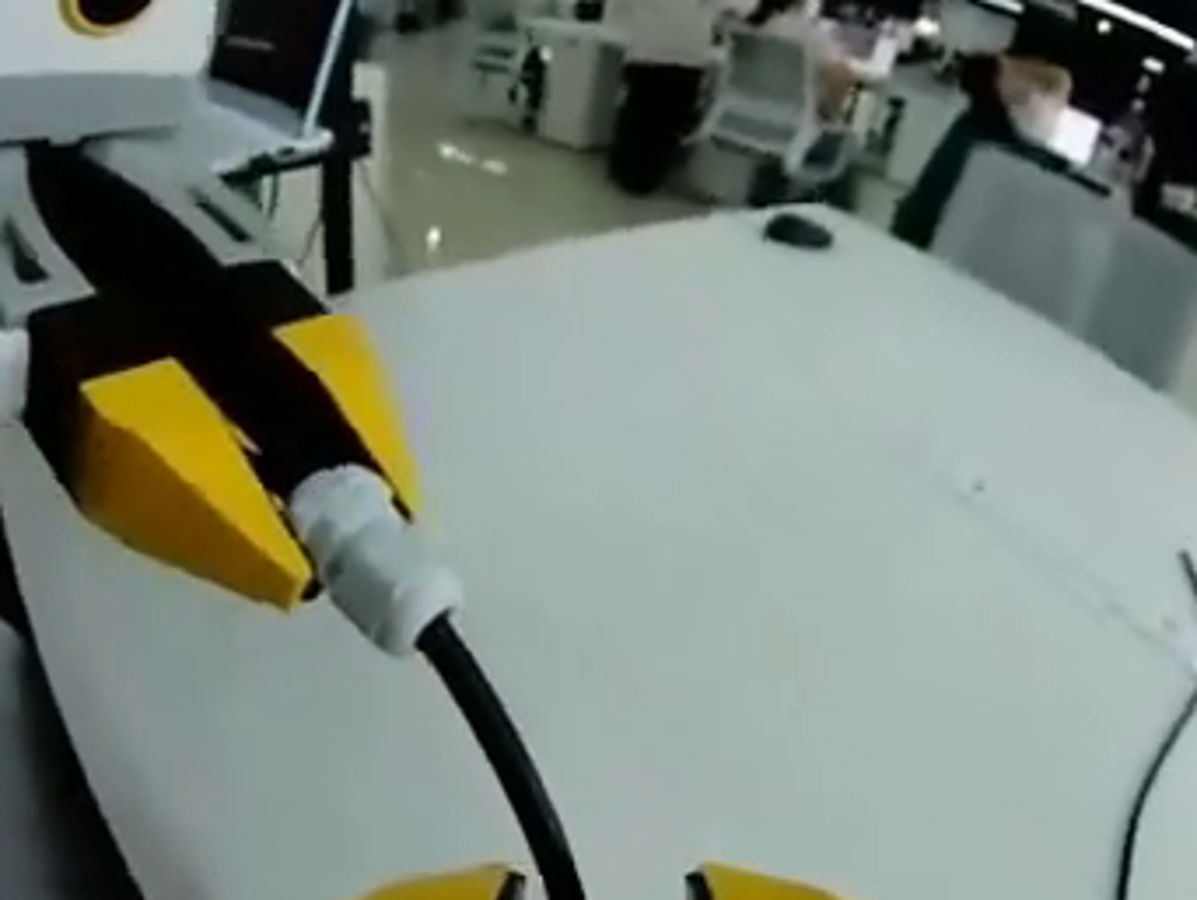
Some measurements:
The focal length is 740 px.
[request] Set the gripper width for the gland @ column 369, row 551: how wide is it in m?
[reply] ~0.017 meters
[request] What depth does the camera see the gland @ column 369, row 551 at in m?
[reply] ~0.107 meters
